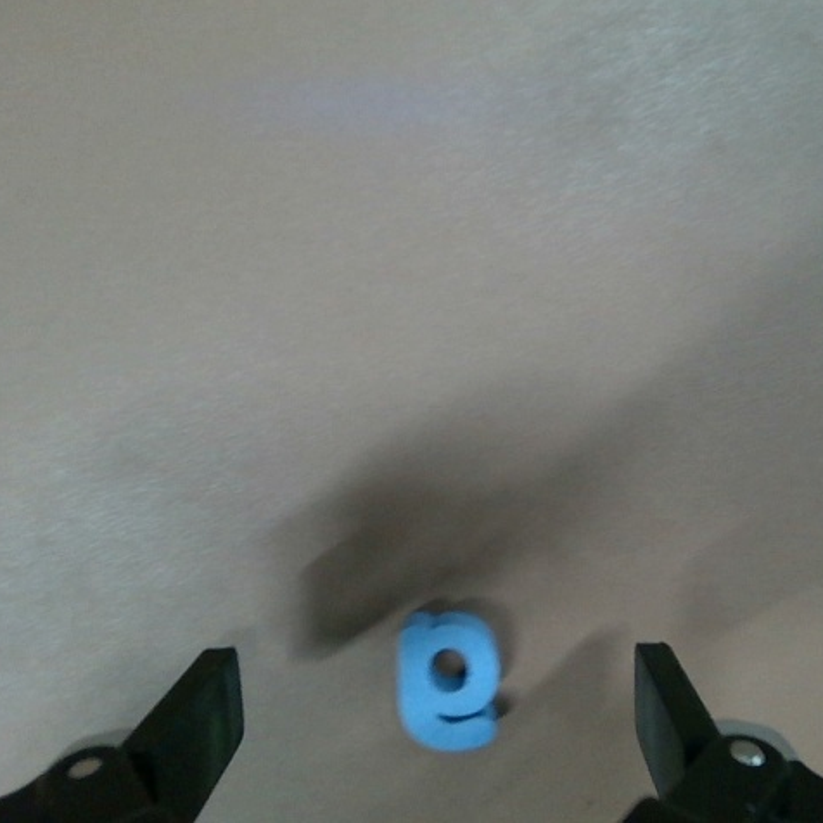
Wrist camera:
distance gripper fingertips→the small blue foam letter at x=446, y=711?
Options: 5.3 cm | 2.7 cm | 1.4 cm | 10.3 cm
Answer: 1.4 cm
